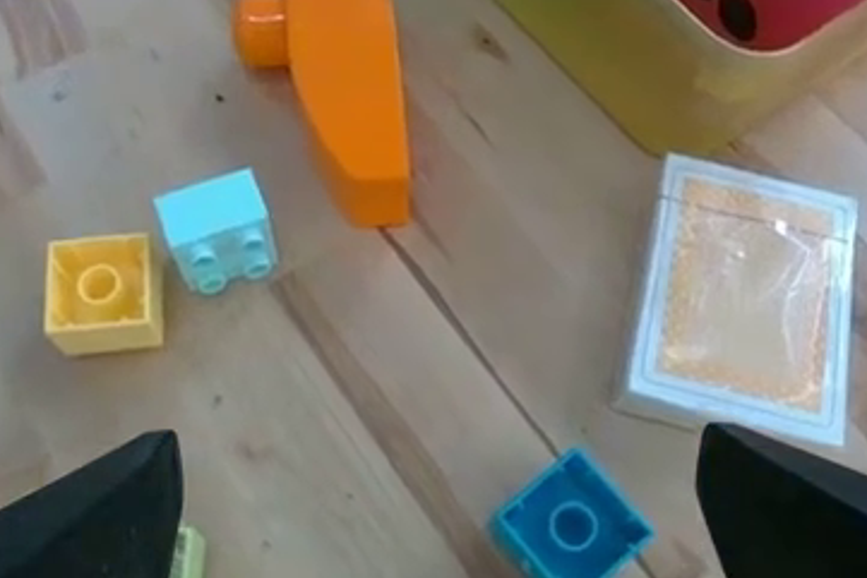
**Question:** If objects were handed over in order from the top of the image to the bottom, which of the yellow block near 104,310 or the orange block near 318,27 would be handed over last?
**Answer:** the yellow block

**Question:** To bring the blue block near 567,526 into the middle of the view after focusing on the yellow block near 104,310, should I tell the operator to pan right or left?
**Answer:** right

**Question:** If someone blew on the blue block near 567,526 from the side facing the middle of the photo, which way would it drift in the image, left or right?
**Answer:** right

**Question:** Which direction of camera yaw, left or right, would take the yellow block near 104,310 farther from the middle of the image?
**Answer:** right

